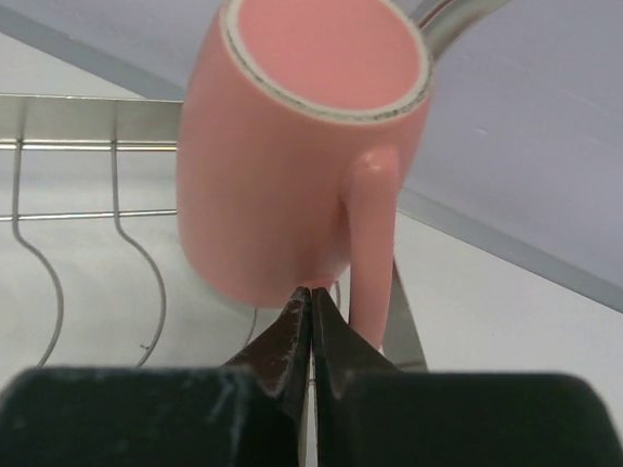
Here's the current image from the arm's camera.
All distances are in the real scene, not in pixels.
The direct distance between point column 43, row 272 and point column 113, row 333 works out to 4.7 cm.
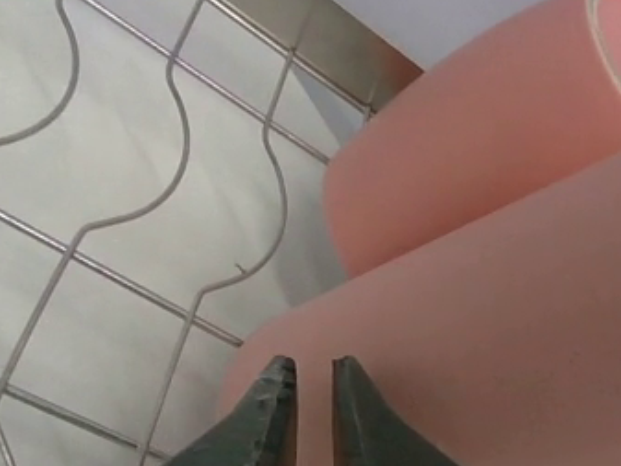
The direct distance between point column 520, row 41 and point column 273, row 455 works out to 13.2 cm.
